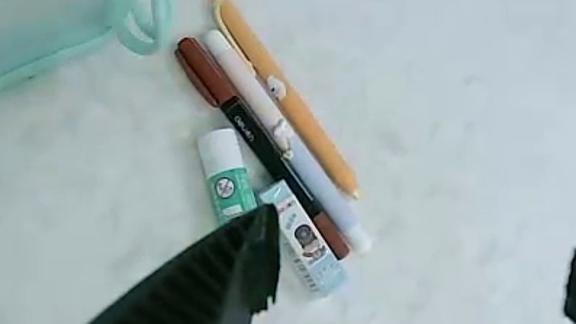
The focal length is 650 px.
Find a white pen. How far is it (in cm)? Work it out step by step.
Pixel: (311, 173)
Edges: (208, 32), (368, 250)
Size in pixels = √((368 - 208)² + (250 - 32)²) = 270 px
Physical size ≈ 14.6 cm
Depth = focal length · physical size / size in pixels = 650 · 14.6 / 270 = 35.1 cm
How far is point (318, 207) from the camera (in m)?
0.349
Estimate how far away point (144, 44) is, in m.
0.344
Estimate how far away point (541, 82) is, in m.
0.427
